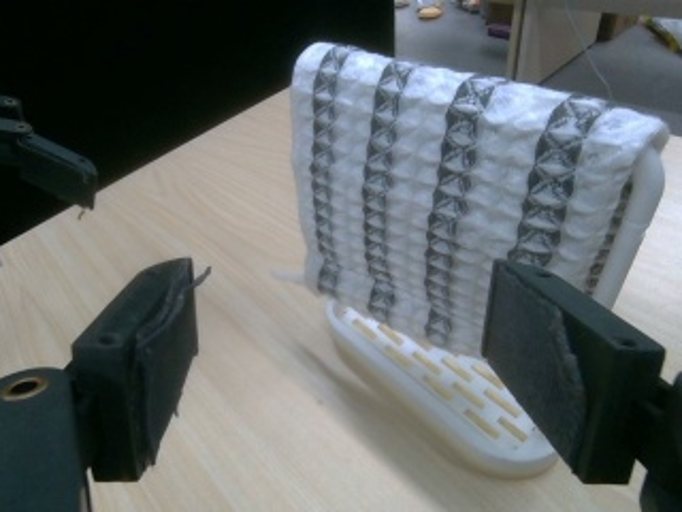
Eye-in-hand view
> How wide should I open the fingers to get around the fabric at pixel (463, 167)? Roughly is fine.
14 cm.
